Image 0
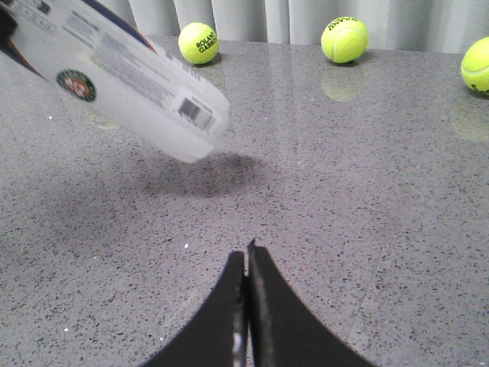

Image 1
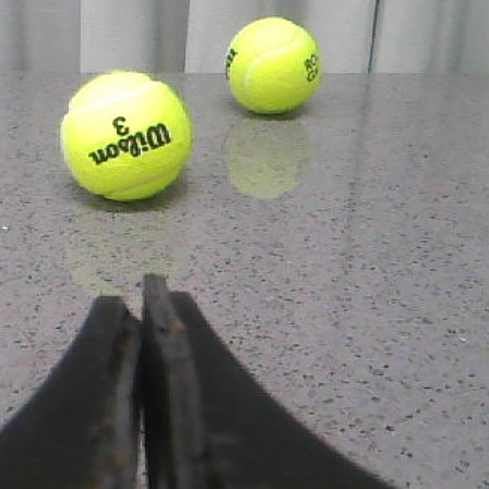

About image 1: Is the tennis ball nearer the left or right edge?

left

